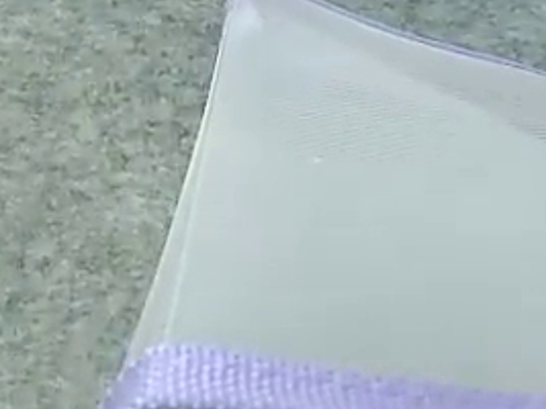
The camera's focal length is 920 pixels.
> Distance from camera to pixel [140, 121]: does it exceed 20 centimetres? (yes/no)
Yes
> Distance from camera to pixel [148, 199]: does it exceed 60 centimetres? (yes/no)
No
> Distance from camera to pixel [424, 11]: does it exceed 20 centimetres? (yes/no)
Yes
> Distance from camera to pixel [109, 197]: does it exceed 60 centimetres? (yes/no)
No
> Distance from camera to pixel [99, 358]: does it exceed 10 centimetres? (yes/no)
Yes
> Distance from camera to pixel [95, 21]: does it exceed 60 centimetres? (yes/no)
No
